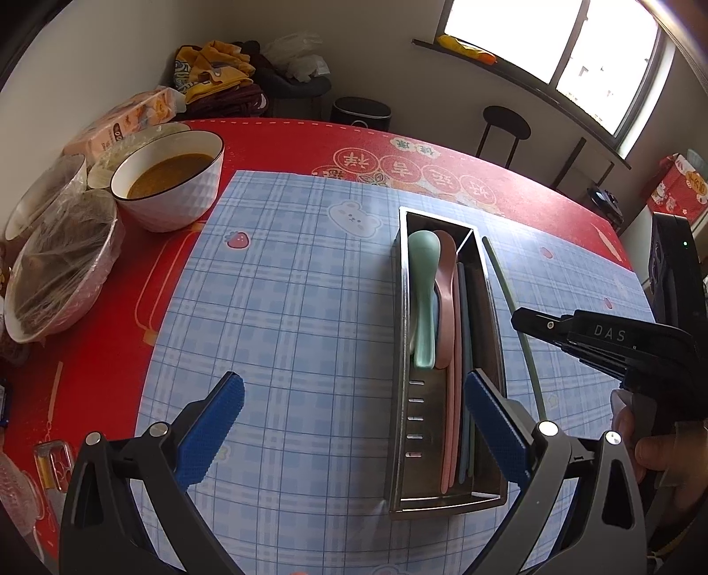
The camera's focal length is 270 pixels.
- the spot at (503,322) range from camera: 273 millimetres
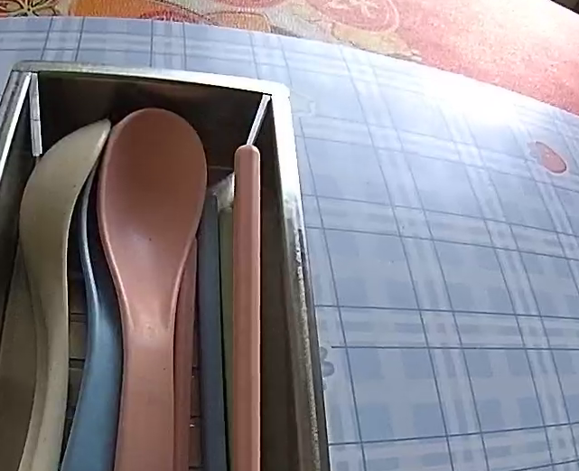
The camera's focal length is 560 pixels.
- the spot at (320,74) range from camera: 278 millimetres
